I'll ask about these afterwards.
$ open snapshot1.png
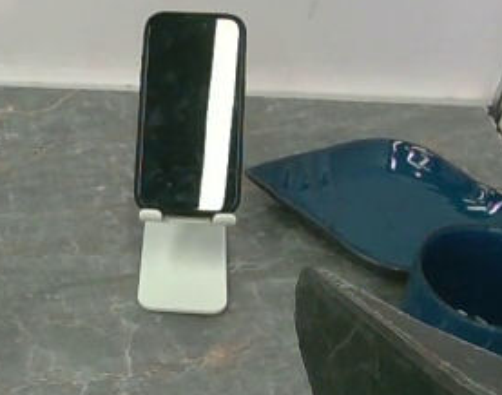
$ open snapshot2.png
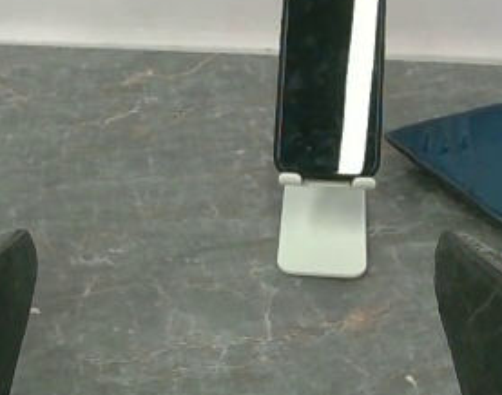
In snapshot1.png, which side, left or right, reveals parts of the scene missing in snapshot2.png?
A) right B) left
A
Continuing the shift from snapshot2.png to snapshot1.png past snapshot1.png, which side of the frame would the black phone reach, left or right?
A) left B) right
A
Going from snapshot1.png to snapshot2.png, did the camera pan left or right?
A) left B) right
A
